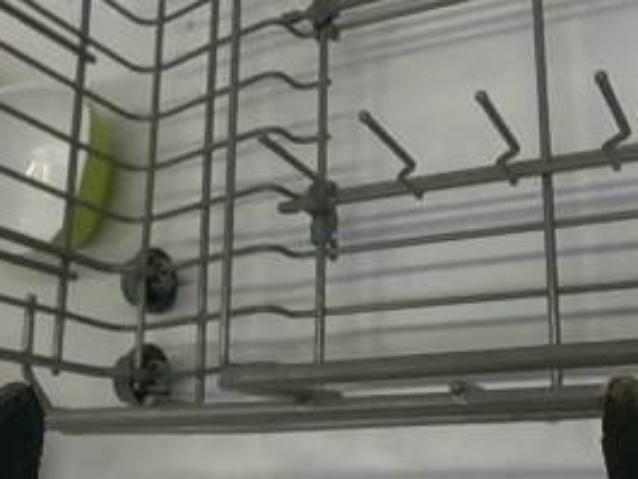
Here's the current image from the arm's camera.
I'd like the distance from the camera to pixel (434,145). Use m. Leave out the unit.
0.445

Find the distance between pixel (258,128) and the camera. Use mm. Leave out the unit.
485

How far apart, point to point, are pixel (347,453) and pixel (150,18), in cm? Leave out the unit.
28.8

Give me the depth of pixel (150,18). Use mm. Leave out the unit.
566

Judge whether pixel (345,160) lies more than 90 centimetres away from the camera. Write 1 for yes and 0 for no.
0

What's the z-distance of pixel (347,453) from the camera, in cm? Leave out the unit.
43.7

